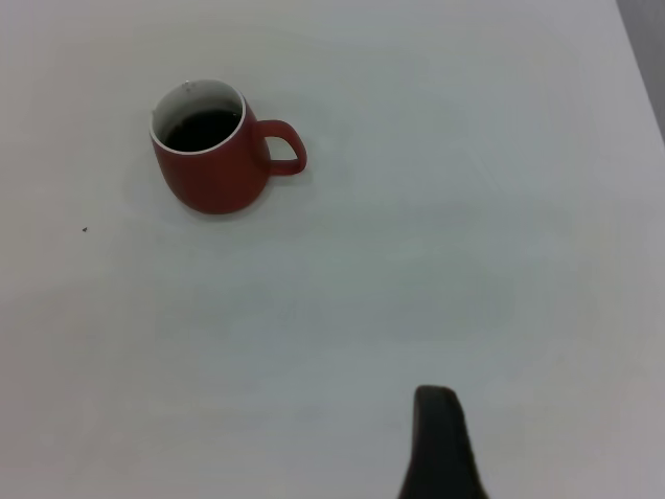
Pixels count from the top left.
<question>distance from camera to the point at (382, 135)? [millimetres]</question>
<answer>614</answer>
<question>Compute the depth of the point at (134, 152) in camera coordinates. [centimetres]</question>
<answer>61.9</answer>
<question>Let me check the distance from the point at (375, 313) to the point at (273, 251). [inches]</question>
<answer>4.2</answer>
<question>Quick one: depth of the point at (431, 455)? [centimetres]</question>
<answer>9.8</answer>
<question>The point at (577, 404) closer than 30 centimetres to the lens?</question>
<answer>No</answer>
